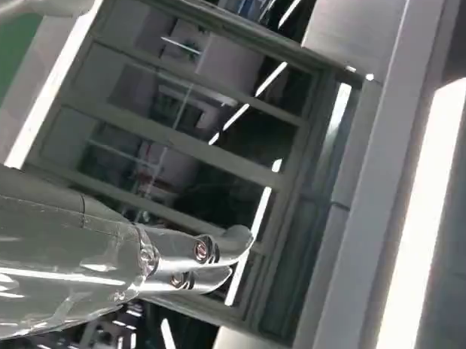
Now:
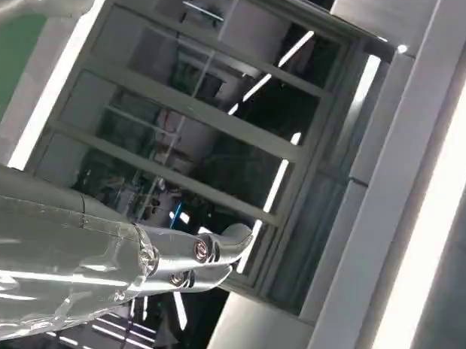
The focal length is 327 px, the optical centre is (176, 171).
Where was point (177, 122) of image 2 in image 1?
[159, 154]
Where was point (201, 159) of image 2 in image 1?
[184, 190]
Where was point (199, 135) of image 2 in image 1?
[181, 166]
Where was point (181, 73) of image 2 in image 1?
[162, 105]
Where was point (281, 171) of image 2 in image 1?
[265, 198]
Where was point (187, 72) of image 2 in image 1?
[167, 104]
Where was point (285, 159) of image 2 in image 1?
[268, 187]
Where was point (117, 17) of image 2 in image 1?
[97, 54]
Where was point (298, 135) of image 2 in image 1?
[279, 162]
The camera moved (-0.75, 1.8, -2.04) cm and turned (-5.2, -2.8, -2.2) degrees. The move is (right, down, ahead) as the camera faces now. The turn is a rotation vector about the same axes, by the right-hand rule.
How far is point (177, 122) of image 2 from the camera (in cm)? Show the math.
In image 1: (159, 154)
Lens distortion: small
With the camera's turn undone = (159, 154) rotated by (5.2, 2.8, 2.2) degrees = (176, 124)
Shift in y = 124 - 122 = 2 px, too small to triangulate
Estimated depth: about 320.9 cm
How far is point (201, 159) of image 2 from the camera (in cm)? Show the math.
In image 1: (184, 190)
Lens distortion: small
With the camera's turn undone = (184, 190) rotated by (5.2, 2.8, 2.2) degrees = (200, 161)
Shift in y = 161 - 159 = 2 px, too small to triangulate
Estimated depth: about 321.6 cm
